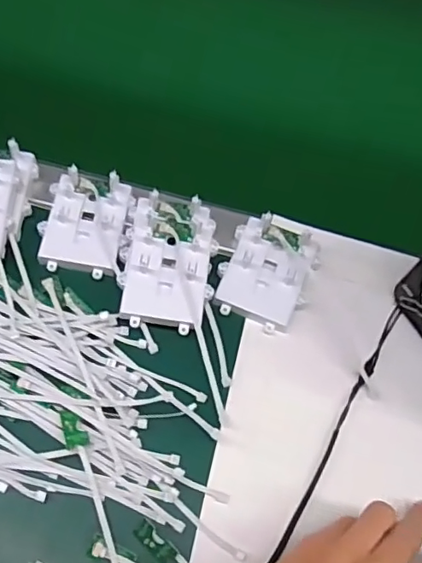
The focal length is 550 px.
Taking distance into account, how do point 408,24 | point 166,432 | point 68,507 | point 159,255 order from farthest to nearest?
point 408,24 → point 159,255 → point 166,432 → point 68,507

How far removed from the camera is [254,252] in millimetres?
449

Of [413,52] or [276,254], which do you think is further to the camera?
[413,52]

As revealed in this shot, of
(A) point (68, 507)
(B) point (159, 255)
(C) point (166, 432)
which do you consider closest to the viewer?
(A) point (68, 507)

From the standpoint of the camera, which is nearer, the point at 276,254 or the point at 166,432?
the point at 166,432

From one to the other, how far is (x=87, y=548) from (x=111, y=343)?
5.54 inches

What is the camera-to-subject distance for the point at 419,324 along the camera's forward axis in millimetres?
442

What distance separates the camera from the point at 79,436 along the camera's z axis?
353 mm

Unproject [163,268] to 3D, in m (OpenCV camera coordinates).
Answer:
(-0.037, -0.009, 0.415)

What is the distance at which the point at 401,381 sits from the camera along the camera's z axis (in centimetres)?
42.5

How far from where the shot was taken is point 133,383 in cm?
38.9

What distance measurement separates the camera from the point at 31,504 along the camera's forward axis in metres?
0.338

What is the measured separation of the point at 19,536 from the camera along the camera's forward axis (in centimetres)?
32.9

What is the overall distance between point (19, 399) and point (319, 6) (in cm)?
62.9

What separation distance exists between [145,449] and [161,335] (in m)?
0.087

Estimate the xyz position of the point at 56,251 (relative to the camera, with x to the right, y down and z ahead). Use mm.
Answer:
(-121, -23, 425)

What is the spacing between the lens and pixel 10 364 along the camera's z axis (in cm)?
37.2

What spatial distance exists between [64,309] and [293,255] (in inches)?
7.17

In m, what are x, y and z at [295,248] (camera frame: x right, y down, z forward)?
(0.064, -0.025, 0.452)

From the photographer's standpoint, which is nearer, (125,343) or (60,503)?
(60,503)

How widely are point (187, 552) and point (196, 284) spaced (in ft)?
0.609

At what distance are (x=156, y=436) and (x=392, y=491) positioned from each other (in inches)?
6.50

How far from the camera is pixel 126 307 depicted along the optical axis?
0.402 metres
